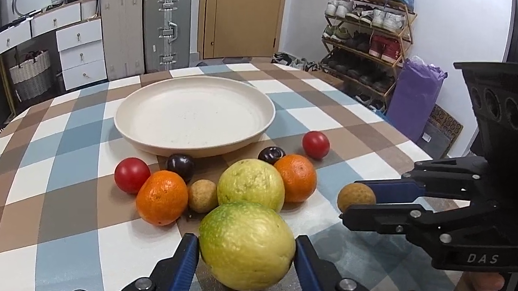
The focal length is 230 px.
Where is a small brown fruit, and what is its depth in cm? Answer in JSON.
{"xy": [202, 196], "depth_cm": 16.6}
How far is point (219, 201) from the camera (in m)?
0.158
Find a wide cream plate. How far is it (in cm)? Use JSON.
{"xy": [195, 117], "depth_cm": 28.6}
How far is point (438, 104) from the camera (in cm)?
101.4
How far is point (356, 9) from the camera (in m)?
1.145
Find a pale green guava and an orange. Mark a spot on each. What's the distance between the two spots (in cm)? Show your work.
Pale green guava: pixel (251, 185), depth ≈ 14.7 cm
Orange: pixel (162, 197), depth ≈ 14.8 cm
Offset across the image ≈ 6.0 cm
Depth offset = 14.8 − 14.7 = 0.1 cm
Total distance = √(offset across the image² + depth offset²) = √(6.0² + 0.1²) = 6.0 cm
